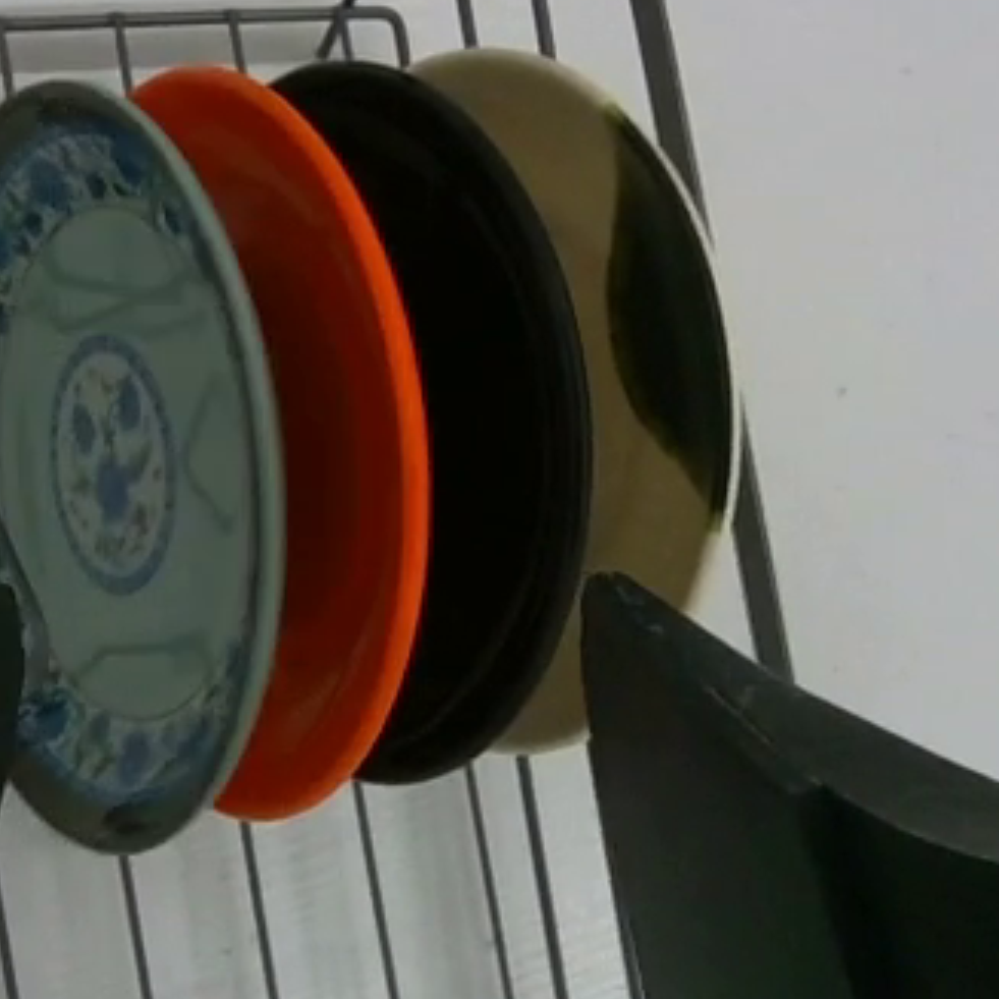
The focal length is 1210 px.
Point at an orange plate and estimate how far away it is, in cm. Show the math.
Location: (285, 197)
Endpoints: (259, 84), (341, 782)
Size in the image = sqrt((341 - 259)**2 + (782 - 84)**2) = 703 px
Real size ~ 12.2 cm
Depth = focal length * real size / size in the image = 1210 * 12.2 / 703 = 21.0 cm
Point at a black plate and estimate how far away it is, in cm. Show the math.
Location: (475, 264)
Endpoints: (412, 78), (492, 739)
Size in the image = sqrt((492 - 412)**2 + (739 - 78)**2) = 666 px
Real size ~ 12.1 cm
Depth = focal length * real size / size in the image = 1210 * 12.1 / 666 = 22.0 cm
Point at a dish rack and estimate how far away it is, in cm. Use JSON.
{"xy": [380, 982], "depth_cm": 32.6}
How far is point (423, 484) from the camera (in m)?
0.191
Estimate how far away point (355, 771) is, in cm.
21.2
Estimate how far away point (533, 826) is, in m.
0.342
